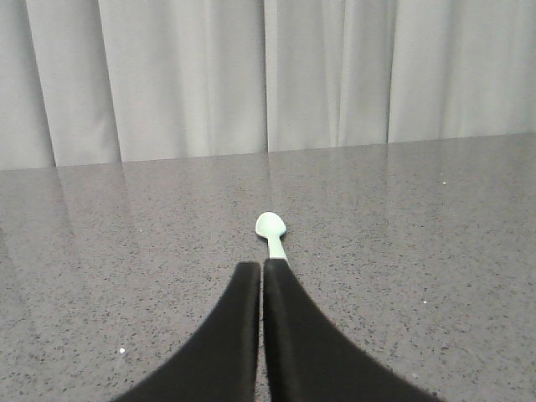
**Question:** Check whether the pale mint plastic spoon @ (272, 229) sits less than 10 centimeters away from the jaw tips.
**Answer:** No

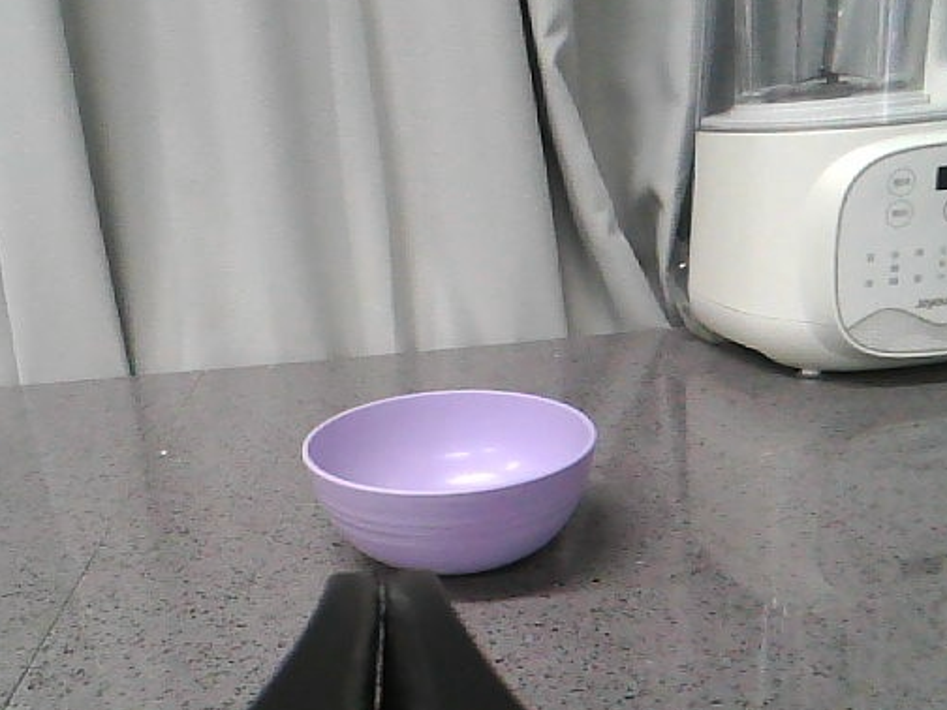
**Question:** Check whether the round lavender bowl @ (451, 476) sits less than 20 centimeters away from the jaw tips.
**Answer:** No

